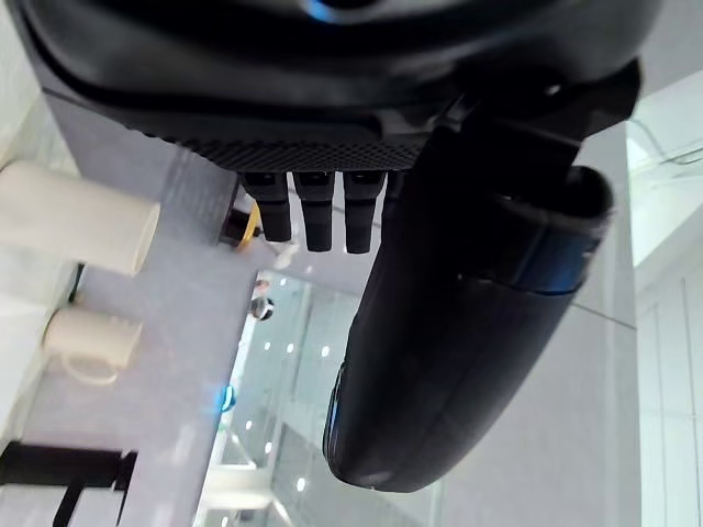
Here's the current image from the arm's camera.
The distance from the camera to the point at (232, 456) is 63 cm.
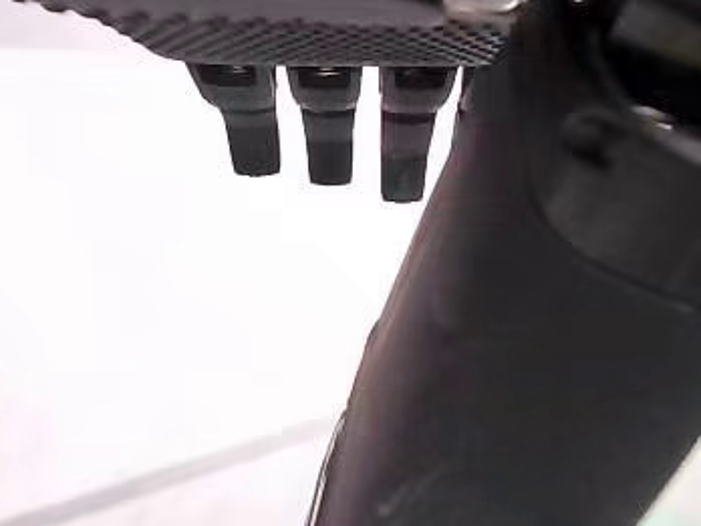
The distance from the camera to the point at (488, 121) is 6 cm.
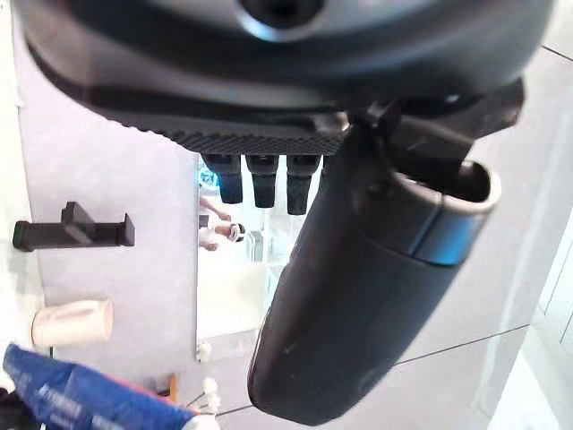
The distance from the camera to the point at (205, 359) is 74 cm.
